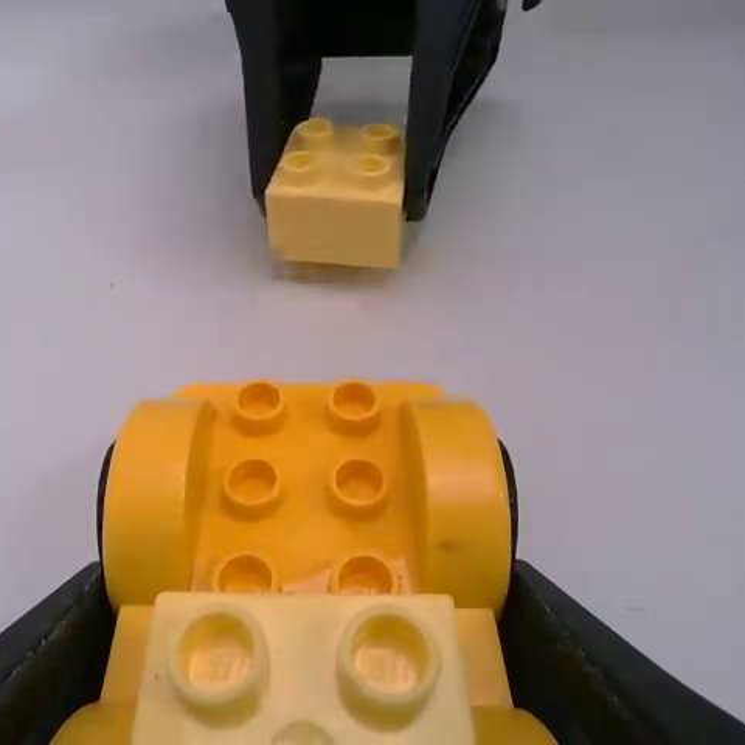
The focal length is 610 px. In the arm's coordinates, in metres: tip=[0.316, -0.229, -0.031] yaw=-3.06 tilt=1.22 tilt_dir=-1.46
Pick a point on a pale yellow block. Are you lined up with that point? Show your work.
Pale yellow block: pixel (255, 706)
Going straight down, the gripper lands at: (300, 598)
Gap right in the image ≈ -0.002 m
Gap up in the image ≈ -0.024 m
Image right, in the arm's axes = (cos(yaw), sin(yaw)) = (cos(-3.06), sin(-3.06)) = (-0.997, -0.082)
Image up, in the arm's axes = (-sin(yaw), cos(yaw)) = (0.082, -0.997)
Move = gap right · image right + gap up · image up = -0.002 · (-0.997, -0.082) + (-0.024) · (0.082, -0.997) = (0.000, 0.024) m
Target = tip + move = (0.316, -0.229) + (0.000, 0.024) = (0.316, -0.205) m
Distance to move = √(0.000² + 0.024²) = 0.024 m
Lined up (within 0.02 m)? 0.024 ≥ 0.02, so no
